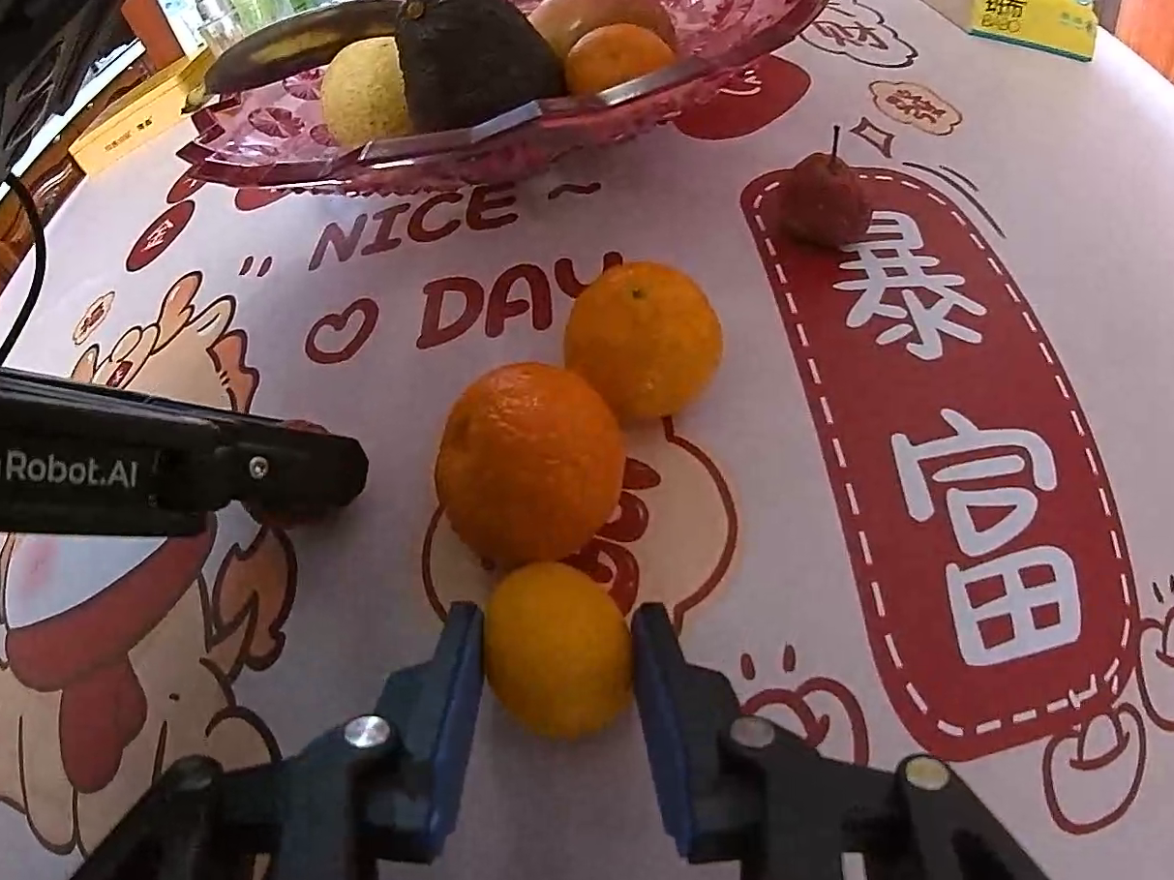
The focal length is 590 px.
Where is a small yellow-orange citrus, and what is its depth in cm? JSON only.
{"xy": [556, 649], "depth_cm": 10.7}
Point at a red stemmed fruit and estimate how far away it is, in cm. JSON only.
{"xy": [824, 198], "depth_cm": 16.2}
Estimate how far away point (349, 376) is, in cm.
19.1
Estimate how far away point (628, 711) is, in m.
0.125
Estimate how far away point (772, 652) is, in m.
0.125
